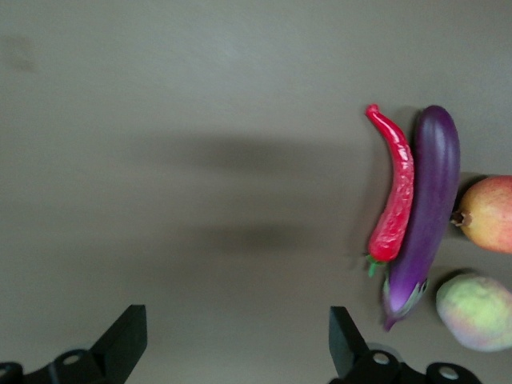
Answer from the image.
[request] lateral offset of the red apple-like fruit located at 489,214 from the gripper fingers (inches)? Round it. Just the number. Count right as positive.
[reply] +9
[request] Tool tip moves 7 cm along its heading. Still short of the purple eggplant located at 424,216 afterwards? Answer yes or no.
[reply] yes
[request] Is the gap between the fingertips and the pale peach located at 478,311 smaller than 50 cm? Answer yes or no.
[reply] yes
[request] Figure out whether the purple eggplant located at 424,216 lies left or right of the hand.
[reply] right
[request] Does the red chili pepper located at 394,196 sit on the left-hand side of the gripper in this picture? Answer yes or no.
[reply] no
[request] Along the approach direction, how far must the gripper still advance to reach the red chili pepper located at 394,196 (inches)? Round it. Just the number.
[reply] 6
